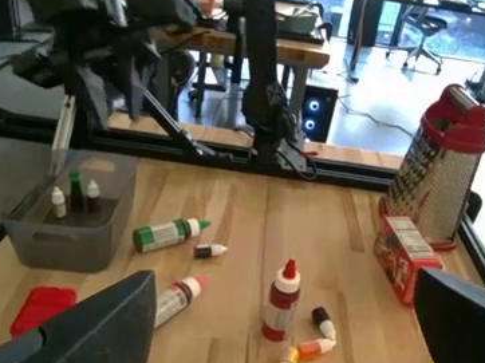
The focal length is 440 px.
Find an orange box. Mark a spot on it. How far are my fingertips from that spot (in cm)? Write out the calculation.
Where the fingertips would meet: pixel (296, 291), depth ≈ 10.9 cm
Orange box: pixel (405, 253), depth ≈ 59.8 cm
Forward = object depth - fingertip depth = 59.8 - 10.9 = 48.9 cm
Right of the fingertips ≈ 19.7 cm
Down from the fingertips ≈ 3.2 cm
Straight-line distance = √(forward² + right² + down²) = √(48.9² + 19.7² + 3.2²) = 52.8 cm
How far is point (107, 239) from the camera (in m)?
0.56
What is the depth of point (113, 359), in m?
0.08
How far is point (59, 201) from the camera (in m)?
0.65
